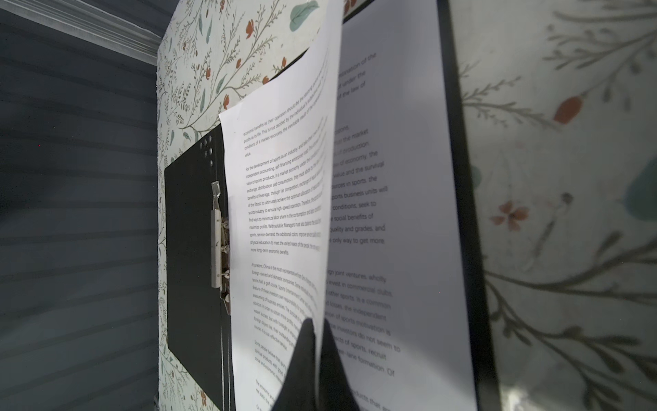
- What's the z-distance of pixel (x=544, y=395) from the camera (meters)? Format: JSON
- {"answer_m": 0.082}
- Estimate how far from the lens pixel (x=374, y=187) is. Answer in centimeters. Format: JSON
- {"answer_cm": 12.7}
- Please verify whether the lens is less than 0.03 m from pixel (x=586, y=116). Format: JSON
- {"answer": false}
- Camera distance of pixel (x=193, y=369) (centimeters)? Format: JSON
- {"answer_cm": 31.6}
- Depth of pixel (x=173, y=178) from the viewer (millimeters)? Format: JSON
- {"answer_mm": 399}
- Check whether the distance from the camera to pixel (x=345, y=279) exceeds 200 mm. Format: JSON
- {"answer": false}
